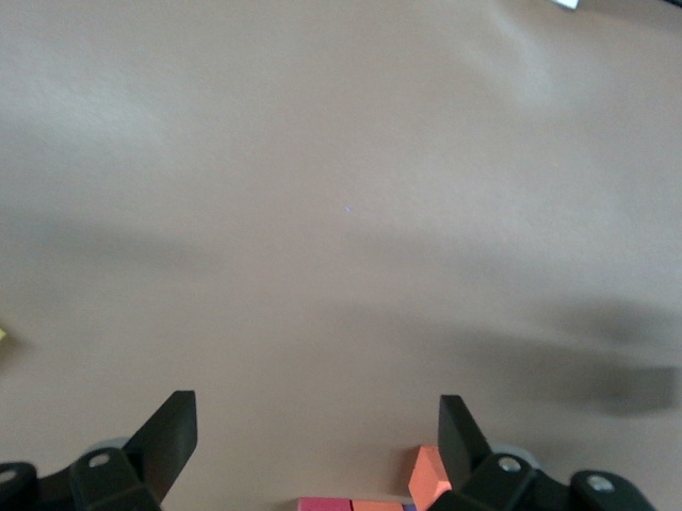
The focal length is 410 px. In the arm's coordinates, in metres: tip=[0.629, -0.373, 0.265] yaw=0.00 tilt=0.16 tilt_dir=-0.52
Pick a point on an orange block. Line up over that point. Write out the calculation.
Orange block: at (429, 481)
Where the gripper would land: (297, 277)
Error right in the image ≈ 0.133 m
Error up in the image ≈ -0.227 m
Image right, in the arm's axes = (cos(yaw), sin(yaw)) = (cos(0.00), sin(0.00)) = (1.000, 0.000)
Image up, in the arm's axes = (-sin(yaw), cos(yaw)) = (0.000, 1.000)
Move = error right × image right + error up × image up = 0.133 × (1.000, 0.000) + (-0.227) × (0.000, 1.000) = (0.133, -0.227) m
New position = tip + move = (0.629, -0.373) + (0.133, -0.227) = (0.762, -0.600) m
Distance to move = √(0.133² + (-0.227)²) = 0.263 m
Lined up already (within 0.02 m)? 0.263 ≥ 0.02, so no
